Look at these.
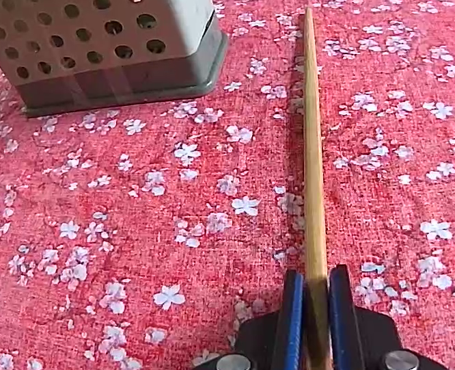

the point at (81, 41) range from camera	0.195 m
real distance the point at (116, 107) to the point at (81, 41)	0.043 m
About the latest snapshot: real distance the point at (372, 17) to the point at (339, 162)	0.116 m
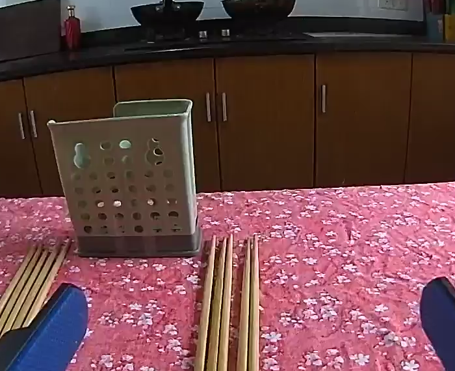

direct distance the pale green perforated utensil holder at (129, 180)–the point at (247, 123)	1.189 m
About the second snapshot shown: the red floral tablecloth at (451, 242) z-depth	0.382 m
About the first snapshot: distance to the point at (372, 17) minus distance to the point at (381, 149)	0.064 m
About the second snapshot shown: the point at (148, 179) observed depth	0.363 m
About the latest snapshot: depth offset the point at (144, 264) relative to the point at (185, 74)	-1.047 m
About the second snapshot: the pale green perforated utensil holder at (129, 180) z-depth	0.364 m
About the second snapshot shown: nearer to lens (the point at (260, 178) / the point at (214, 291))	the point at (214, 291)
